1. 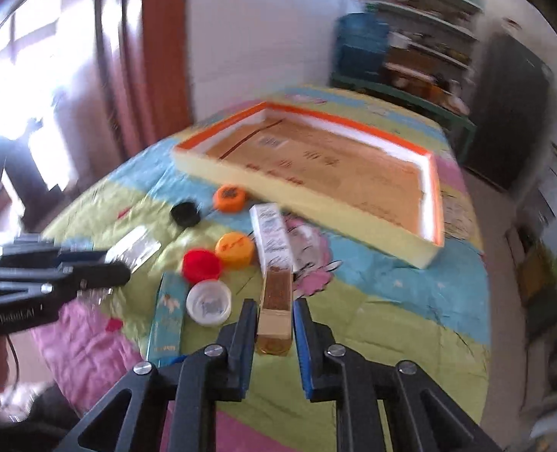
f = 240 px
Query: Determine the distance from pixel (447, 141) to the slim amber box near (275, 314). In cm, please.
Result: 64.6 centimetres
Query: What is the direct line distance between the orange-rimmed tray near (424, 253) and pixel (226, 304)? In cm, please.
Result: 16.3 centimetres
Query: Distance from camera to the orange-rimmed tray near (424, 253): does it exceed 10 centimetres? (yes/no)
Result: Yes
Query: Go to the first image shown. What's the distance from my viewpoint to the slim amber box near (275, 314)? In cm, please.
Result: 10.9 centimetres
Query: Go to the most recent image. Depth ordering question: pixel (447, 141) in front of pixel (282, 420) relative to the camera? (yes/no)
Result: No
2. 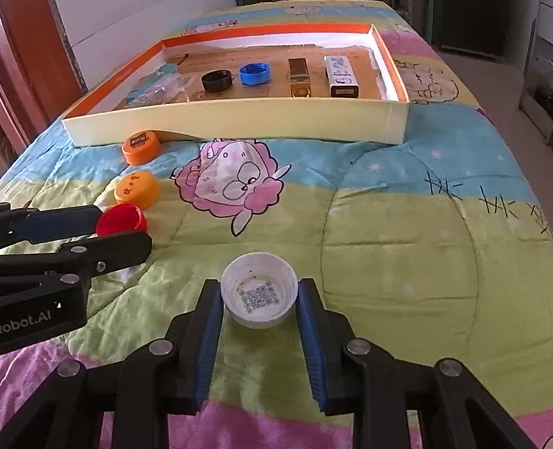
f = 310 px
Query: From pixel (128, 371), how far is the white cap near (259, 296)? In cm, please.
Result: 6.2 centimetres
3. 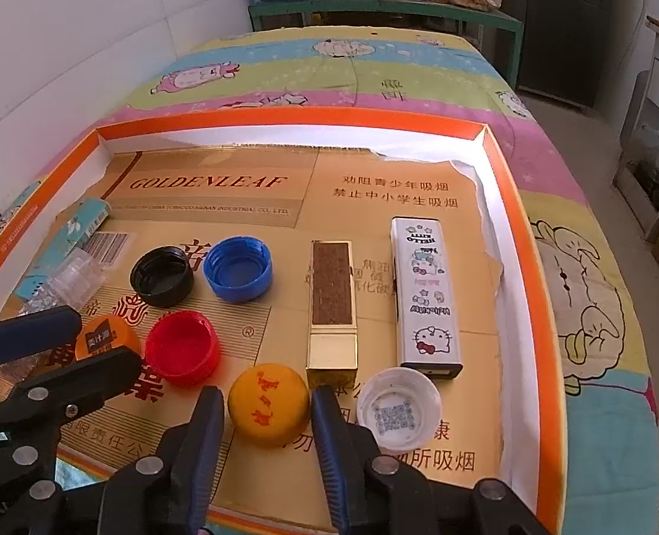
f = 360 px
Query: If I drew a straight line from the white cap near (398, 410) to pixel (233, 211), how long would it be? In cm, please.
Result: 14.1 centimetres
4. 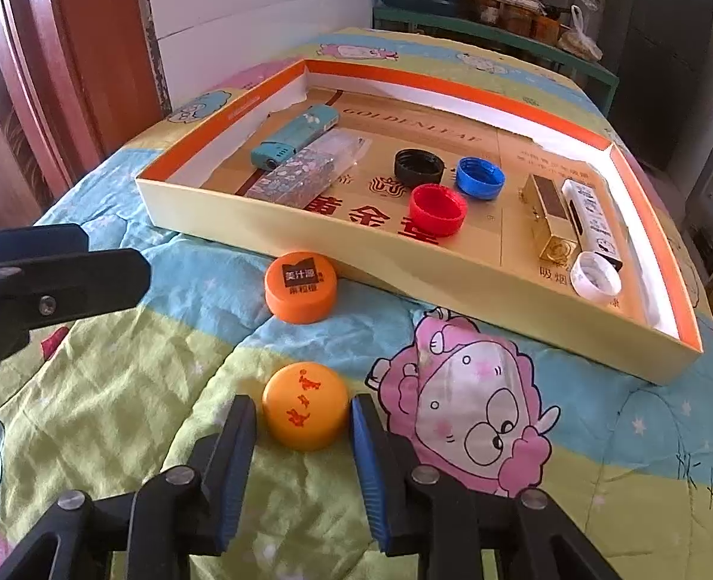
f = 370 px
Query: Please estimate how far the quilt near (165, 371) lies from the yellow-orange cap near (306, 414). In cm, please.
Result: 6.3 centimetres
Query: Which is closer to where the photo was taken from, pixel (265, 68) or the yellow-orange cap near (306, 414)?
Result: The yellow-orange cap near (306, 414)
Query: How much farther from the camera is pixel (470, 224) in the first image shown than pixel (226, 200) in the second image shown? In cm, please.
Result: 5.8 centimetres
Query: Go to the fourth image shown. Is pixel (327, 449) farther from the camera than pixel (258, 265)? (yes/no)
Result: No
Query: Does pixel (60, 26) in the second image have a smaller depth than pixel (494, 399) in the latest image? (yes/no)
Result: No
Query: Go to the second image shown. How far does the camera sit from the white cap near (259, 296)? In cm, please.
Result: 11.8 centimetres
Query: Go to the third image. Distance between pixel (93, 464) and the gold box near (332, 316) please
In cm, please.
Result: 10.5 centimetres
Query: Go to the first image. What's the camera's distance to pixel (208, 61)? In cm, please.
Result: 35.9 centimetres
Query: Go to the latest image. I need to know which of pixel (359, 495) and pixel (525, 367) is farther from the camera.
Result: Pixel (525, 367)
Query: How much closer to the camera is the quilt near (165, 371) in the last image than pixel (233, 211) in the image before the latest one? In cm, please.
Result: 7.2 centimetres
